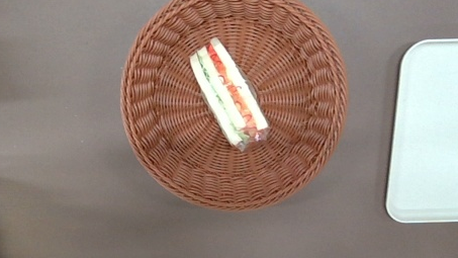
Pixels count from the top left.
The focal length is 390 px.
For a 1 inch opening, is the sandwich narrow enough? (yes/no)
No
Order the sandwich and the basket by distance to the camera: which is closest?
The sandwich
